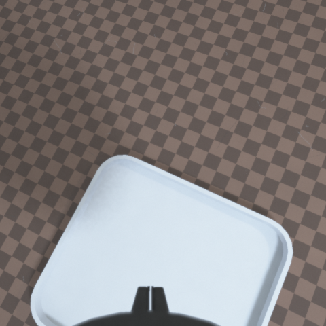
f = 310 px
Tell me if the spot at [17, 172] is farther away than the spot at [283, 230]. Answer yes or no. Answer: Yes.
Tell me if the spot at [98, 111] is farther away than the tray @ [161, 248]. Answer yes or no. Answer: Yes.
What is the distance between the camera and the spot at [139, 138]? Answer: Maybe 11.0 in.
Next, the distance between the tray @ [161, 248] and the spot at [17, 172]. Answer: Close to 5.9 in.
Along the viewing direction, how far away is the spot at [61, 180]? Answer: The depth is 10.7 in.
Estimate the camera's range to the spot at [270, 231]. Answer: 9.7 in.
